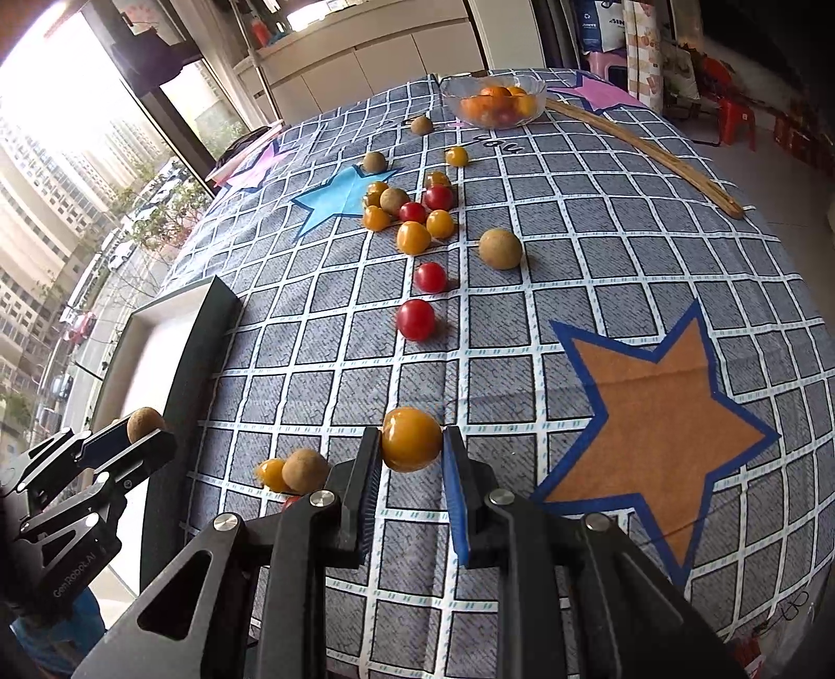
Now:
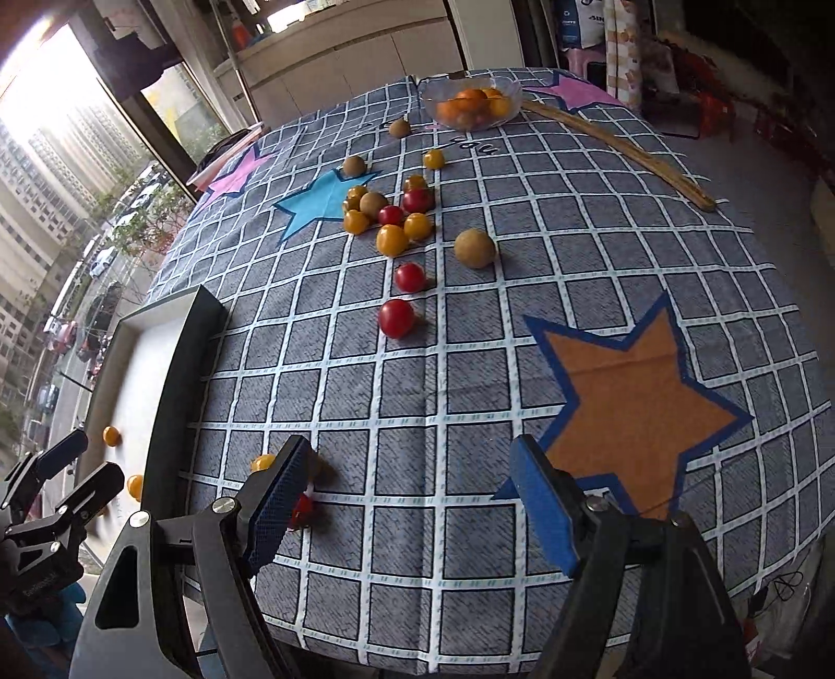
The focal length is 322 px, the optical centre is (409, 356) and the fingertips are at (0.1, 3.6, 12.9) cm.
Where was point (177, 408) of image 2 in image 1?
[186, 404]
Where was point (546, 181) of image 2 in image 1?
[572, 181]
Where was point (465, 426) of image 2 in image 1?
[486, 438]
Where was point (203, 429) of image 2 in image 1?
[210, 427]
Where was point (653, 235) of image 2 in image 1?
[683, 240]
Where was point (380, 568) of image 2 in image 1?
[388, 584]
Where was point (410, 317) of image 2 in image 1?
[430, 319]
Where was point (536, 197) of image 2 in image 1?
[563, 197]
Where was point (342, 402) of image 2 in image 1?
[356, 407]
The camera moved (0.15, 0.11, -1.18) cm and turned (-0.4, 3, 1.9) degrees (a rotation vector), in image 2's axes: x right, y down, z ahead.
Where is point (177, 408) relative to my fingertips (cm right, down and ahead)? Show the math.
Same point in image 1: (186, 404)
Lens distortion: too large to triangulate
Depth ~ 21.3 cm
Right of the camera ~ -19.2 cm
Down from the camera ~ 4.3 cm
Offset = (right, down, depth) - fingertips = (-19.2, 4.3, 21.3) - (0.1, 3.6, 12.9) = (-19.3, 0.7, 8.4) cm
If I closed now, would that point be between the fingertips? no
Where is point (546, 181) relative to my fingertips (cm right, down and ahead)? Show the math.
Same point in image 1: (572, 181)
Lens distortion: too large to triangulate
Depth ~ 23.4 cm
Right of the camera ~ 12.0 cm
Down from the camera ~ -15.4 cm
Offset = (right, down, depth) - fingertips = (12.0, -15.4, 23.4) - (0.1, 3.6, 12.9) = (11.9, -19.0, 10.5) cm
If I closed now, would that point be between the fingertips? no
